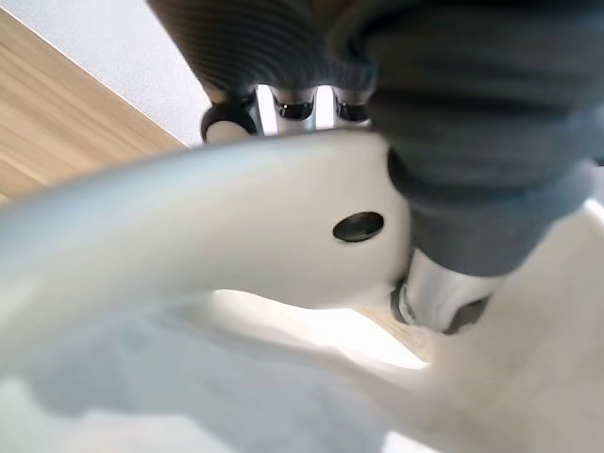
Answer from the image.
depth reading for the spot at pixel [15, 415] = 67 mm
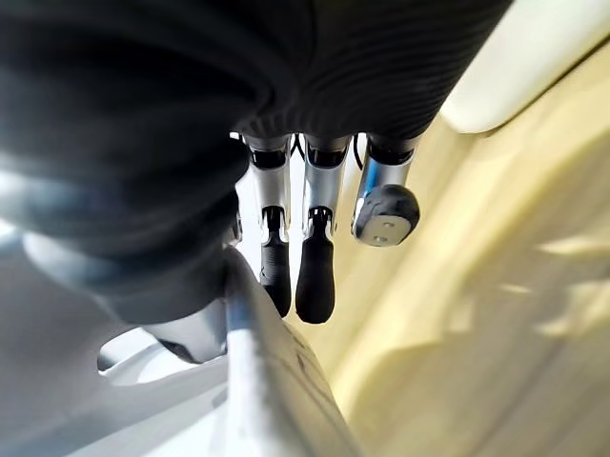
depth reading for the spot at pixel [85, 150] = 42 mm
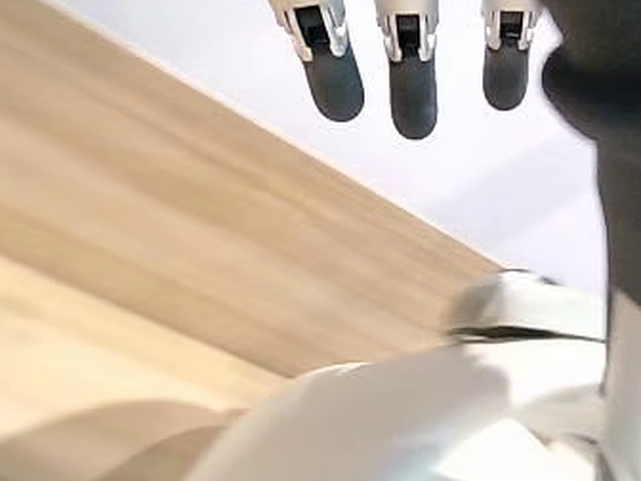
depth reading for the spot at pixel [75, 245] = 166 mm
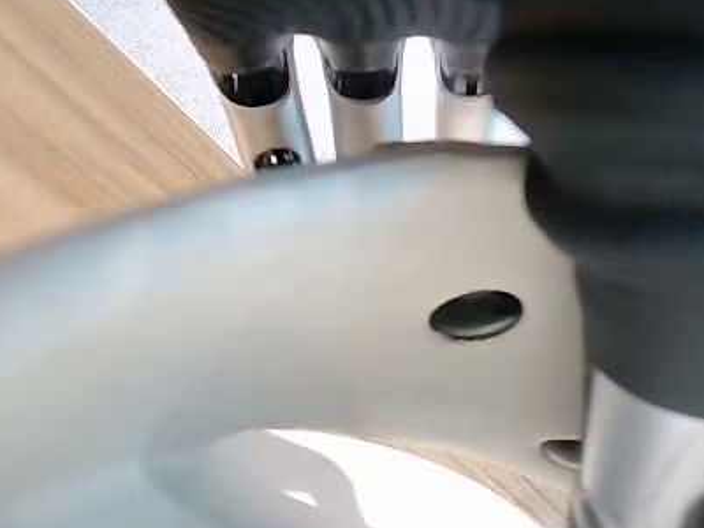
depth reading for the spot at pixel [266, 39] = 77 mm
